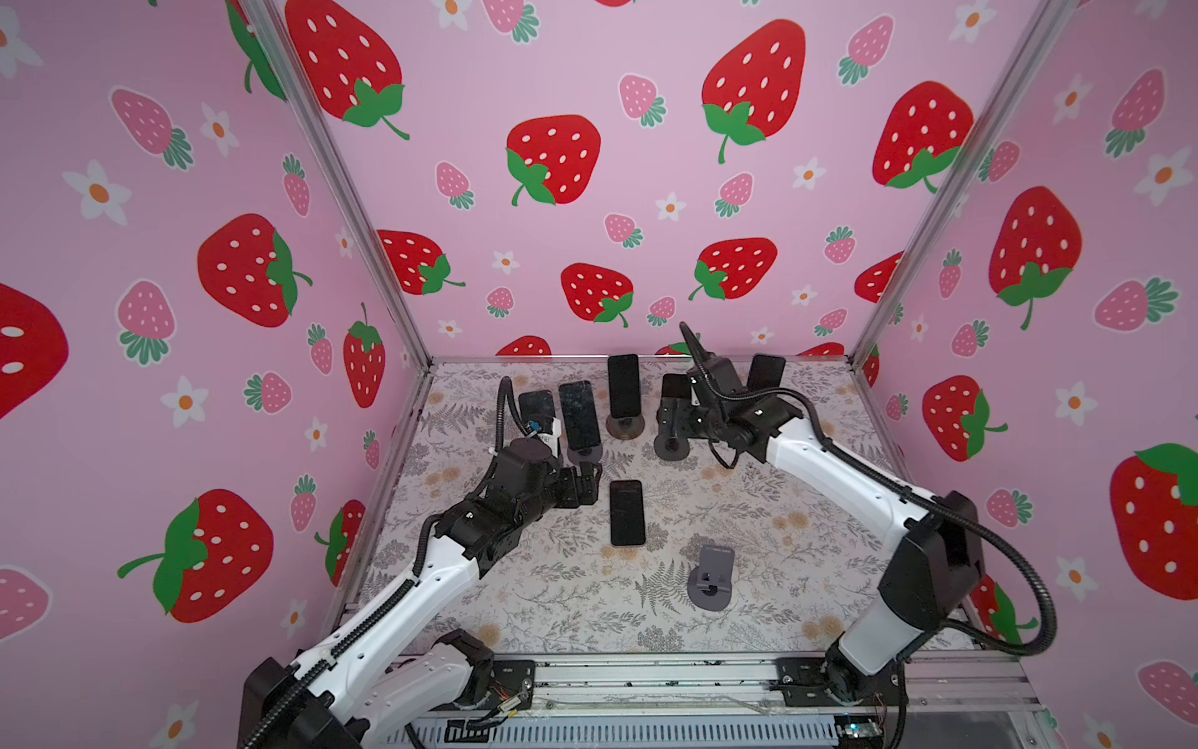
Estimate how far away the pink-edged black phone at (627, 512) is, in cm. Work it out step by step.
Physical size ≈ 14.1 cm
Edge pixels: (627, 479), (627, 545)
Size in pixels = 545 - 479 = 66 px
Focal length ≈ 460 px
Depth = focal length × physical size / size in pixels = 460 × 14.1 / 66 = 98.3 cm
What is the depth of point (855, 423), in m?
1.107
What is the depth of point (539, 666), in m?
0.784
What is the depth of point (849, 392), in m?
1.176
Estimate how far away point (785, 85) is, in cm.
78.4
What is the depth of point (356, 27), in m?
0.720
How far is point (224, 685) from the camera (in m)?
0.401
